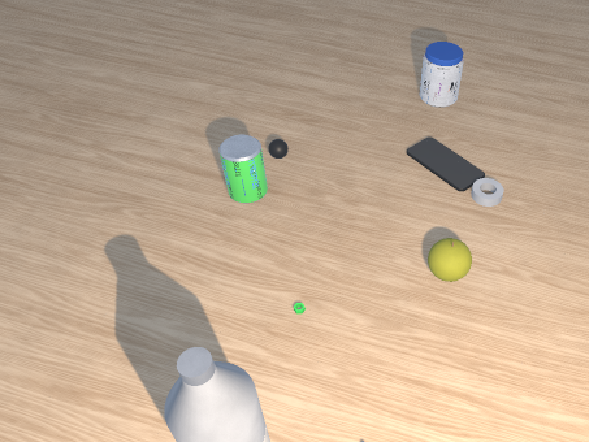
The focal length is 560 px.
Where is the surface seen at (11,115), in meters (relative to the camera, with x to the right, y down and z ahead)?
(-0.597, -0.226, 1.322)

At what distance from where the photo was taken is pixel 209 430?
52.9cm

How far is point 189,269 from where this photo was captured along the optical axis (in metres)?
0.985

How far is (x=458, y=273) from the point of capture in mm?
880

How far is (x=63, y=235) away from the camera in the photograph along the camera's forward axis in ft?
3.483

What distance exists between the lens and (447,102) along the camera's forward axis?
124.2cm

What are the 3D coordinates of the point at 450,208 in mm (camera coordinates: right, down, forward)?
(297, -24, 1038)

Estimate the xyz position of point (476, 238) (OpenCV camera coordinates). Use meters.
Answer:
(0.330, 0.031, 0.982)

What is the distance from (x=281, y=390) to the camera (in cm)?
81.6

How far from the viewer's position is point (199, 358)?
510mm

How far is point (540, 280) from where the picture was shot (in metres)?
0.907

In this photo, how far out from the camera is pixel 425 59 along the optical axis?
1208mm
